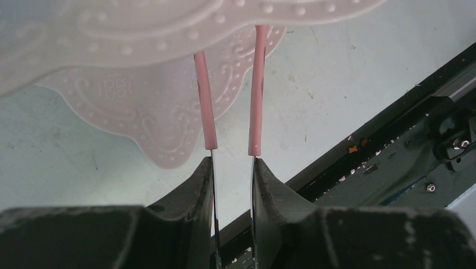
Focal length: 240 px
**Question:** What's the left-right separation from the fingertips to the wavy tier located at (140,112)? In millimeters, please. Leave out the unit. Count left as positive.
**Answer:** 71

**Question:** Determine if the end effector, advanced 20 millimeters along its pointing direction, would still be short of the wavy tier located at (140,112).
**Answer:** Yes.

